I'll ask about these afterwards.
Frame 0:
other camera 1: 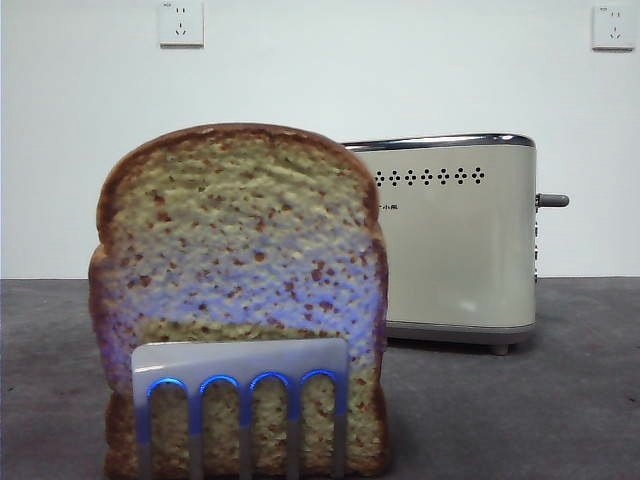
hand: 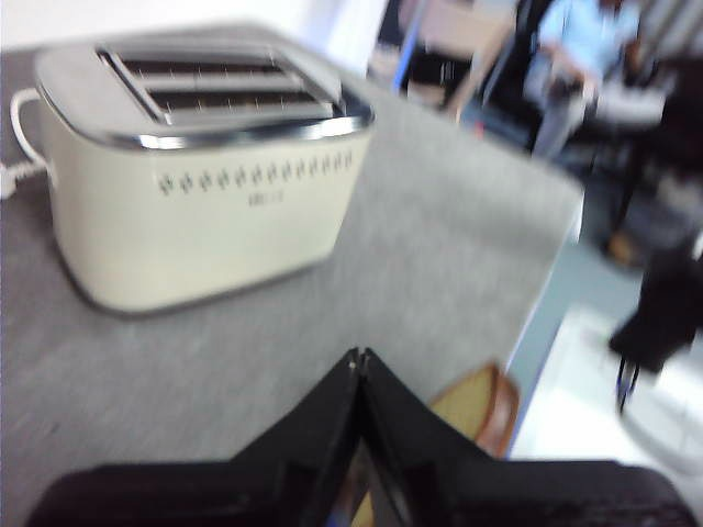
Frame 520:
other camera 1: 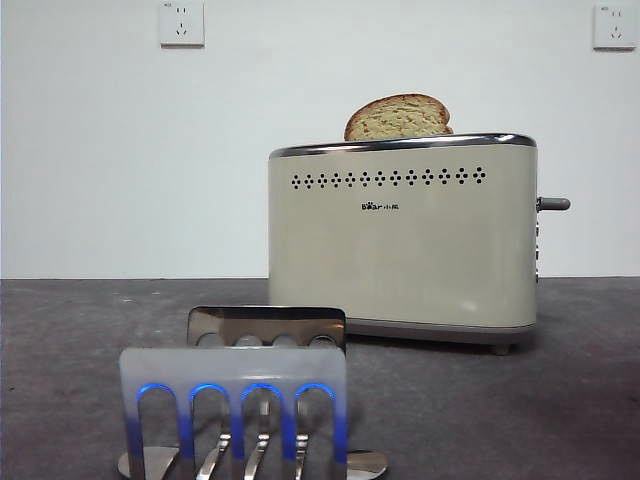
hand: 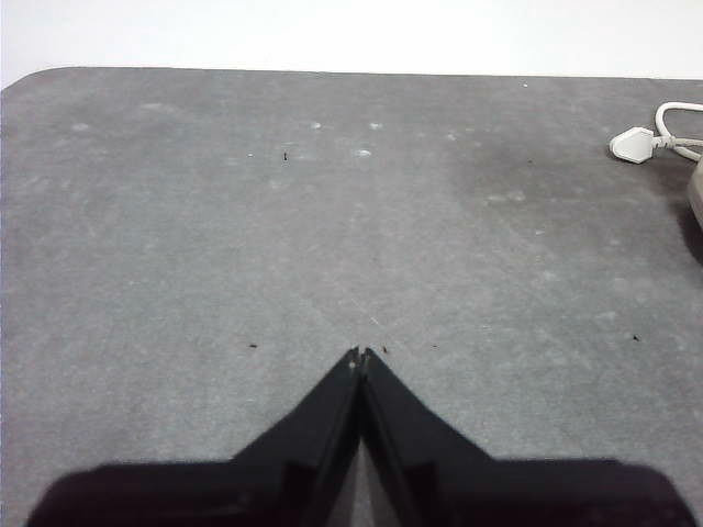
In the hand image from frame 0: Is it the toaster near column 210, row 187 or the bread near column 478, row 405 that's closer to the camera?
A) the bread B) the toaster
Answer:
A) the bread
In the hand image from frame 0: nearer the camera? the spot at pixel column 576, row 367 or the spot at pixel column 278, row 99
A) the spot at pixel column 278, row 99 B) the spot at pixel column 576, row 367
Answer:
A) the spot at pixel column 278, row 99
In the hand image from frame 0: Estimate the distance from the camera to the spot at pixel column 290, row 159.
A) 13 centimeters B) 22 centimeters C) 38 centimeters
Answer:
C) 38 centimeters
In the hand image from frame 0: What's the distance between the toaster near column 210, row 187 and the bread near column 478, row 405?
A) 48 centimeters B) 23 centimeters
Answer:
B) 23 centimeters
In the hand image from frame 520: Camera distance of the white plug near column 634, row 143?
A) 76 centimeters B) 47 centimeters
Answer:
B) 47 centimeters
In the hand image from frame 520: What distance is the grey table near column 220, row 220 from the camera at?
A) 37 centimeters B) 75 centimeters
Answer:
A) 37 centimeters
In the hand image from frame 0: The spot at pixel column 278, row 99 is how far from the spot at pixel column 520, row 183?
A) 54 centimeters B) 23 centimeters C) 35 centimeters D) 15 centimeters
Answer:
A) 54 centimeters
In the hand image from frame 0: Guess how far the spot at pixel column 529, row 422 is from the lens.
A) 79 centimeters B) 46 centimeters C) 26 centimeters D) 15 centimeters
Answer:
B) 46 centimeters
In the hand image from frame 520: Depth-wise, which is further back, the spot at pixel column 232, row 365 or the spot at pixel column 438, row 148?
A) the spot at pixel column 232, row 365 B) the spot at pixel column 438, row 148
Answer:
B) the spot at pixel column 438, row 148
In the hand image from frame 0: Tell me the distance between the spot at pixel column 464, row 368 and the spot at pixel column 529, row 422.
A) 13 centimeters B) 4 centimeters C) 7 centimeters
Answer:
C) 7 centimeters
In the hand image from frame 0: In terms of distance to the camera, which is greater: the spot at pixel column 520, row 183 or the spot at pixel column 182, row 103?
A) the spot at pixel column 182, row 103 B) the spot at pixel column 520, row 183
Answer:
B) the spot at pixel column 520, row 183
